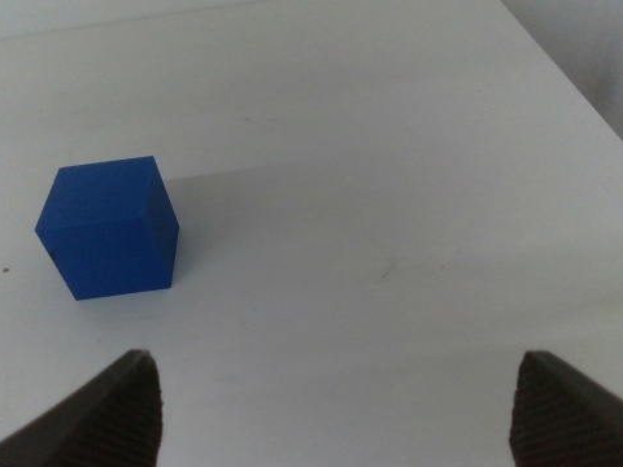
Is the blue cube beyond where the jaws end up after a 27 centimeters advance along their pointing direction?
A) Yes
B) No
B
need to line the fingers up with the blue cube, which way, left or right?
A) right
B) left
B
